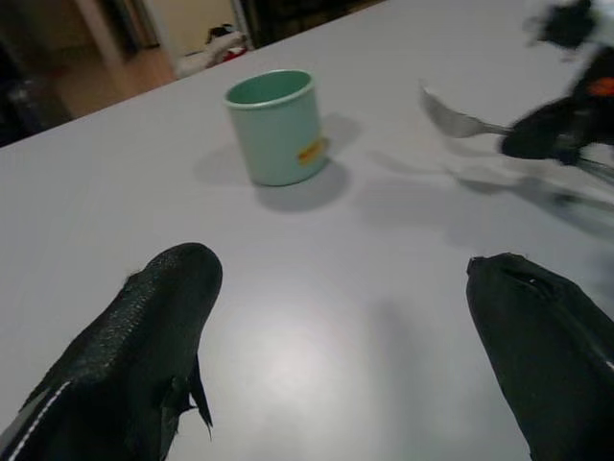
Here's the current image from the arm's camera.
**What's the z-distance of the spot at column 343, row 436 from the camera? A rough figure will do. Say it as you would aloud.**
Nineteen centimetres.

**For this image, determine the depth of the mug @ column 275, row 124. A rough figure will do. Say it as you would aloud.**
Thirty-one centimetres.

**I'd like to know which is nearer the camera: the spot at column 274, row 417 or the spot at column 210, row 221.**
The spot at column 274, row 417.

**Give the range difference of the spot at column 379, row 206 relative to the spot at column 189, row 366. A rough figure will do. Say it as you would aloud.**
Twenty-three centimetres.

